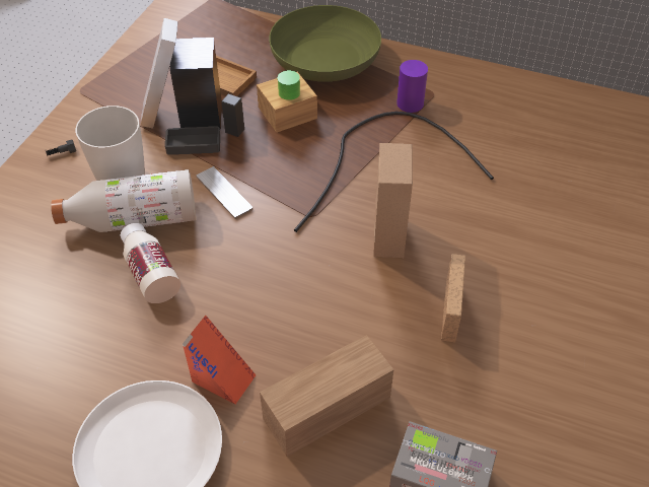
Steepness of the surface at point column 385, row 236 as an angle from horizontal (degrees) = 90
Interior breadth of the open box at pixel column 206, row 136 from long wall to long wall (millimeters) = 33
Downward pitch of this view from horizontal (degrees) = 50
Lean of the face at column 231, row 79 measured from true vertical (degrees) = 89
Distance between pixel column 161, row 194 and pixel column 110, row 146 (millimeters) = 85
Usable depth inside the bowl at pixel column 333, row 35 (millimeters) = 39
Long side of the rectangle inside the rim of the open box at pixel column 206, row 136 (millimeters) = 68
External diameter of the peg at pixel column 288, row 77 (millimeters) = 31
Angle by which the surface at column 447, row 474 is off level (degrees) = 0
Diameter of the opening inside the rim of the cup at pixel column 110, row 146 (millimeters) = 75
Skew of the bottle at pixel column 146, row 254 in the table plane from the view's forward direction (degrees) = 29
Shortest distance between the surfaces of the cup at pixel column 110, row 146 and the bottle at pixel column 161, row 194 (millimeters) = 9
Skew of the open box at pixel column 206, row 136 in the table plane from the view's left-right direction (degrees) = 4
